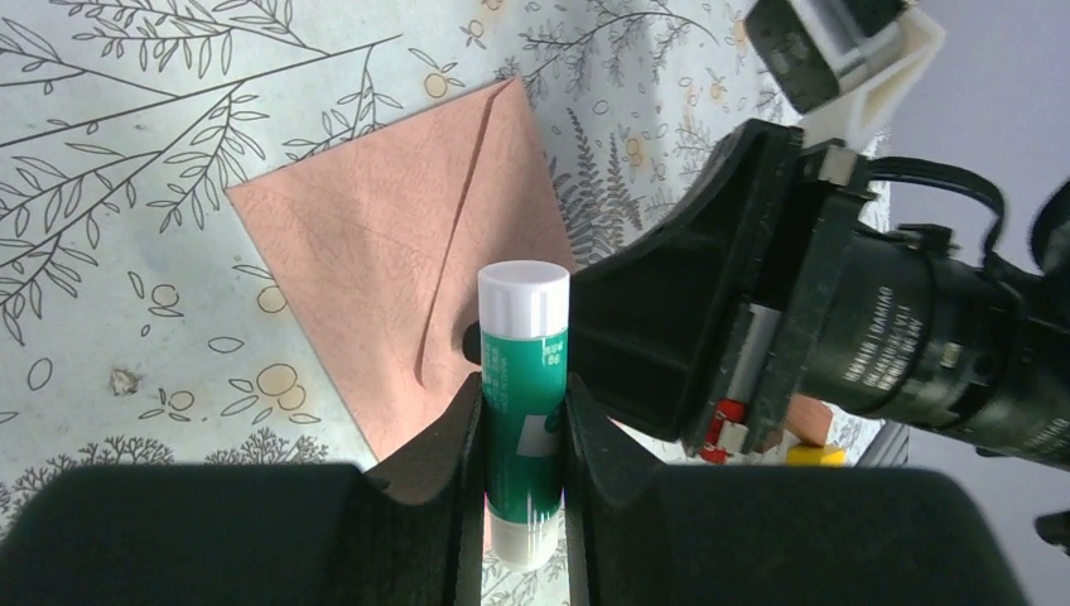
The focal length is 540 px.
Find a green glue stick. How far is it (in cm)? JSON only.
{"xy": [521, 284], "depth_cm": 10.9}
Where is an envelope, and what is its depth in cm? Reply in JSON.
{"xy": [380, 220], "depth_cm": 17.4}
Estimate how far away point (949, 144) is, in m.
0.51
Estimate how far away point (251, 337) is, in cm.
15.5
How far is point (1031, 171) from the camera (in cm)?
48.2
